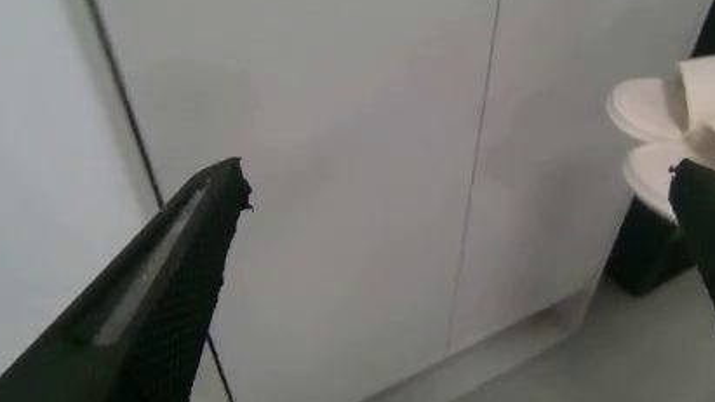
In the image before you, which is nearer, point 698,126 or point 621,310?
point 698,126

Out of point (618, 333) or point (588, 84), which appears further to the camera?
point (618, 333)

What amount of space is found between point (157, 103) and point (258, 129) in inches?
2.74

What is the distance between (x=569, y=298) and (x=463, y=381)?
8.87 inches

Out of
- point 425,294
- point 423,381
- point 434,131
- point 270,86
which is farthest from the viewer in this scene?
point 423,381

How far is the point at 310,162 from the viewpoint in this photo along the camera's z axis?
1.408 feet

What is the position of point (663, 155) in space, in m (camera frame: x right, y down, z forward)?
(0.180, -0.027, 0.316)

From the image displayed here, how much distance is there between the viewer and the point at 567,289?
2.867 feet

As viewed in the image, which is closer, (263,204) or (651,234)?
(263,204)

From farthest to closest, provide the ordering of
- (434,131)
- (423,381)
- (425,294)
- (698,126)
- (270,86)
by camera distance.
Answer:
(423,381) > (425,294) > (434,131) > (270,86) > (698,126)

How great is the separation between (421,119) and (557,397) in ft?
2.02

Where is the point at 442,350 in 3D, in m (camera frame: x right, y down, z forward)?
(0.115, 0.203, 0.761)

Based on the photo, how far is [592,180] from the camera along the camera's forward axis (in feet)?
2.22

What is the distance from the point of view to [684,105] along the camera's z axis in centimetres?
34.3

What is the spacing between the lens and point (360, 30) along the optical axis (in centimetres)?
38.4

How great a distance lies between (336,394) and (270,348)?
16.6 cm

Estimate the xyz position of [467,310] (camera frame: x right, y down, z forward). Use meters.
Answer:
(0.141, 0.142, 0.723)

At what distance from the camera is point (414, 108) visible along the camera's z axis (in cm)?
45.4

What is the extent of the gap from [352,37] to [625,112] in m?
0.19

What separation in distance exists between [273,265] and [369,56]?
0.621 feet

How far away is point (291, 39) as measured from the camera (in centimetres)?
36.2

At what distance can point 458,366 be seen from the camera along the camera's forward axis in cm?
88.9

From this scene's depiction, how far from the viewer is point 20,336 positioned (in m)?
0.76
